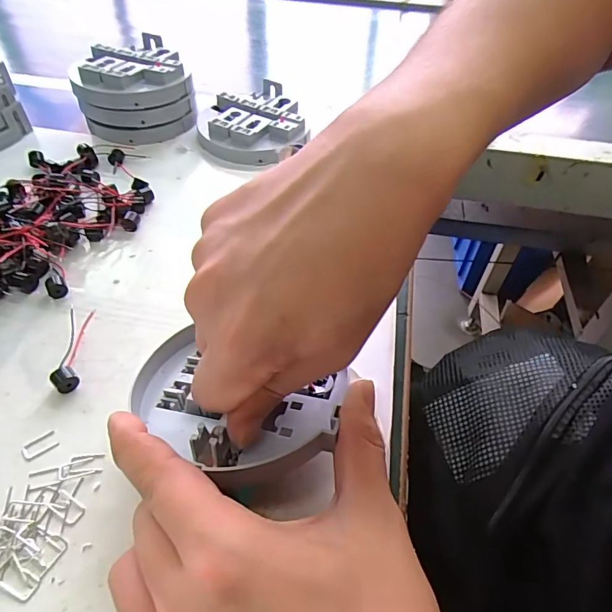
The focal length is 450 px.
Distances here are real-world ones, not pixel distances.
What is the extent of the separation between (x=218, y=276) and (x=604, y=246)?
74.3 centimetres

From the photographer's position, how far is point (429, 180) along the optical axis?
0.163 m

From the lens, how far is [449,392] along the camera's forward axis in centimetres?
37.3

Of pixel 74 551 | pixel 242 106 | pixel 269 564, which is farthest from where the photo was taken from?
pixel 242 106

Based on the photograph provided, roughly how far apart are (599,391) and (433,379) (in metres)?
0.122

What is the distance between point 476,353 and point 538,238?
0.415 m

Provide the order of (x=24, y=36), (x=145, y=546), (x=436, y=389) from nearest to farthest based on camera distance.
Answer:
(x=145, y=546) < (x=436, y=389) < (x=24, y=36)

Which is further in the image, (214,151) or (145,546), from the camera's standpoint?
(214,151)

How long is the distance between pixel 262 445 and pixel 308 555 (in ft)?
0.202

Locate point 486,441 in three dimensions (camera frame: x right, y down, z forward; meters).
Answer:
(0.136, 0.102, 0.338)

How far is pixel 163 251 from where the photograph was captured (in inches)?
12.53

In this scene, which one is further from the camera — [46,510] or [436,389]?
[436,389]

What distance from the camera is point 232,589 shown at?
129 mm

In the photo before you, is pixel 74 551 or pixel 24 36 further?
pixel 24 36

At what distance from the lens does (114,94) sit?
0.372m

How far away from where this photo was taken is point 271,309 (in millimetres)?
157

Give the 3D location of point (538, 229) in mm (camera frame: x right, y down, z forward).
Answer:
(360, -119, 697)

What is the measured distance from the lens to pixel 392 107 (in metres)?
0.168

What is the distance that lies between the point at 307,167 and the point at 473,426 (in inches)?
10.52

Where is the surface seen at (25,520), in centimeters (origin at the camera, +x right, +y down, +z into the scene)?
(-12.5, 9.5, 19.9)

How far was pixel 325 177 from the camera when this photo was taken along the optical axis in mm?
162

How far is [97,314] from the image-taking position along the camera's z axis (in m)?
0.280

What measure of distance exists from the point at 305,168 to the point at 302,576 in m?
0.136
